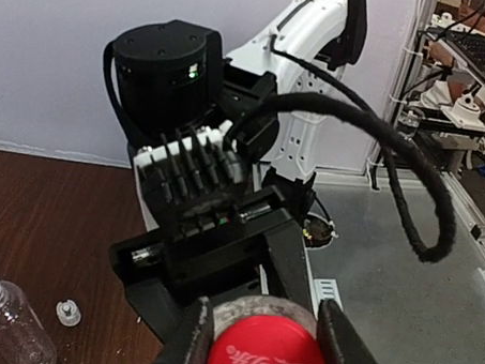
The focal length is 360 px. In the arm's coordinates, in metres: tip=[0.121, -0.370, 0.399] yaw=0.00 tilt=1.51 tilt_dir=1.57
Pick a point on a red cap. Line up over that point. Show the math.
Red cap: at (262, 344)
Going straight down, the gripper lands at: (264, 316)
Error right in the image: about -0.002 m
Error up in the image: about -0.013 m
Image right, in the arm's axes = (cos(yaw), sin(yaw)) = (cos(0.00), sin(0.00)) = (1.000, 0.000)
Image up, in the arm's axes = (-sin(yaw), cos(yaw)) = (0.000, 1.000)
Move = error right * image right + error up * image up = -0.002 * (1.000, 0.000) + (-0.013) * (0.000, 1.000) = (-0.002, -0.013) m
Goal = tip + move = (0.121, -0.370) + (-0.002, -0.013) = (0.119, -0.383) m
Distance to move = sqrt((-0.002)^2 + (-0.013)^2) = 0.013 m
Lined up to begin with (within 0.02 m)? 0.013 < 0.02, so yes
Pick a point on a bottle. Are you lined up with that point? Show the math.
Bottle: at (2, 312)
Going straight down, the gripper lands at: (264, 316)
Error right in the image: about -0.239 m
Error up in the image: about 0.093 m
Image right, in the arm's axes = (cos(yaw), sin(yaw)) = (cos(0.00), sin(0.00)) = (1.000, 0.000)
Image up, in the arm's axes = (-sin(yaw), cos(yaw)) = (0.000, 1.000)
Move = error right * image right + error up * image up = -0.239 * (1.000, 0.000) + 0.093 * (0.000, 1.000) = (-0.239, 0.093) m
Goal = tip + move = (0.121, -0.370) + (-0.239, 0.093) = (-0.118, -0.277) m
Distance to move = sqrt((-0.239)^2 + 0.093^2) = 0.256 m
Lined up (within 0.02 m)? 0.256 >= 0.02, so no
